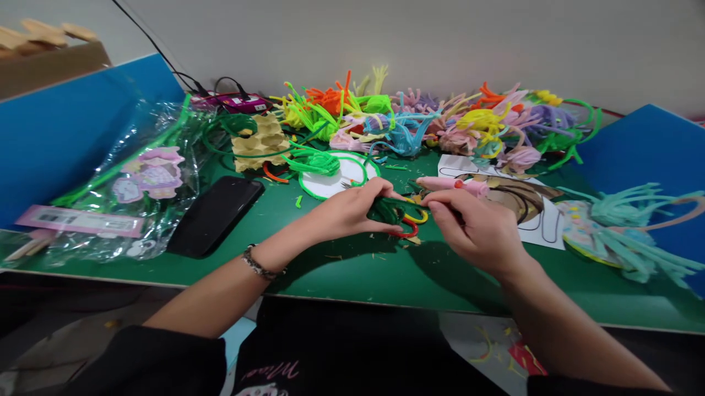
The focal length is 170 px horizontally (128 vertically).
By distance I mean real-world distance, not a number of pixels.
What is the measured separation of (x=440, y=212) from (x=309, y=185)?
0.225 meters

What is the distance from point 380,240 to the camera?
0.858ft

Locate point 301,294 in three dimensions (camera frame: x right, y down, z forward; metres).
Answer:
(-0.056, 0.159, 0.215)

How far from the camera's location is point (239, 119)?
0.314 m

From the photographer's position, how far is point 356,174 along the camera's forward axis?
33.2 cm

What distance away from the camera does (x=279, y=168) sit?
34.4 centimetres

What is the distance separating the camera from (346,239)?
10.29 inches

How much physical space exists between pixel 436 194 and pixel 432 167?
258 millimetres

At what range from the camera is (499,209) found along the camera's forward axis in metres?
0.139

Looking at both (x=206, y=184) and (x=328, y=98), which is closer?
(x=206, y=184)

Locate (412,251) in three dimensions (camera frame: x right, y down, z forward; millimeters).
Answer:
(97, 107, 258)

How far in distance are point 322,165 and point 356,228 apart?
0.160 meters

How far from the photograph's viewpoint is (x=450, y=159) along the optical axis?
1.207 ft

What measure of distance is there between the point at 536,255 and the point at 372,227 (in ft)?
0.978

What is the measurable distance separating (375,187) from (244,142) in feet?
1.033

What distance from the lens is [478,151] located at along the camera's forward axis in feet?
1.213

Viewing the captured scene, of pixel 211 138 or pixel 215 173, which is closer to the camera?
pixel 215 173

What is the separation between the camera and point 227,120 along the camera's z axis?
313mm

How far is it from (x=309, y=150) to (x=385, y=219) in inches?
8.62

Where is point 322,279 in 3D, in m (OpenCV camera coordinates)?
(-0.031, 0.140, 0.225)
